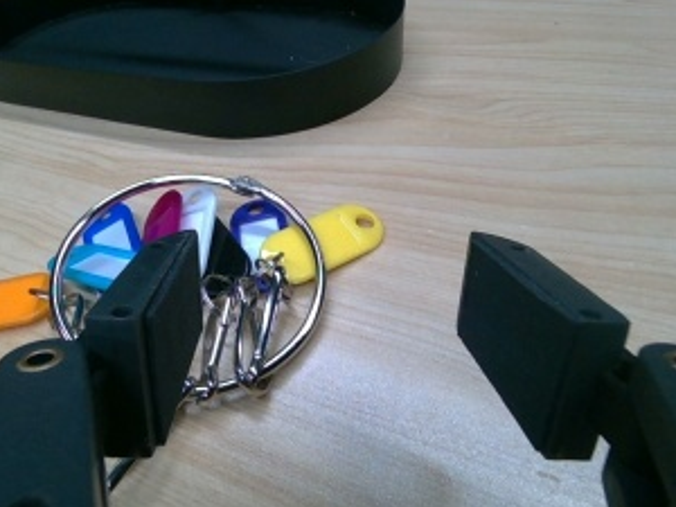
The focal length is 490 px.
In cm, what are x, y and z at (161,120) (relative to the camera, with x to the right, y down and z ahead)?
(-8.8, -6.6, 23.7)

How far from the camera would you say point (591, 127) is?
219 mm

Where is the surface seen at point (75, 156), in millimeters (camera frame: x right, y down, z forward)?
(-130, -48, 231)

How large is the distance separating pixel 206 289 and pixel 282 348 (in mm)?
35

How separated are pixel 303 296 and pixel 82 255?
0.081m

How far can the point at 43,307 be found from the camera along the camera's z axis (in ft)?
0.516

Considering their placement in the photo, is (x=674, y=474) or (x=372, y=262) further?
(x=372, y=262)

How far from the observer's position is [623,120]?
222 mm

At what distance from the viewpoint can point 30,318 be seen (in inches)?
6.12

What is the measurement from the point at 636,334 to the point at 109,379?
0.466 ft

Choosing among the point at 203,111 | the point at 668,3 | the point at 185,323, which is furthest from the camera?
the point at 668,3

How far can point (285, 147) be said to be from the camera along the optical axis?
8.81 inches

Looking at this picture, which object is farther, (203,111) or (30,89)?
(30,89)

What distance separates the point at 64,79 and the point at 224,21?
129 millimetres

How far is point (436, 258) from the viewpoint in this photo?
0.564 feet

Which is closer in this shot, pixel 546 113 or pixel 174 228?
pixel 174 228

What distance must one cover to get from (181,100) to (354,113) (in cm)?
8.3

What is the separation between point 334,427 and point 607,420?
74 millimetres

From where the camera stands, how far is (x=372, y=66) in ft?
0.762

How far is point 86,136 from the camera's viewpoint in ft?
0.798

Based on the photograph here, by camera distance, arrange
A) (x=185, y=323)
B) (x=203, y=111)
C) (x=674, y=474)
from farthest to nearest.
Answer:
(x=203, y=111) → (x=185, y=323) → (x=674, y=474)

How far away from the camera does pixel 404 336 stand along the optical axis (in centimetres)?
15.1

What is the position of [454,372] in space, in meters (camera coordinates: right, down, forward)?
(0.032, 0.034, 0.141)
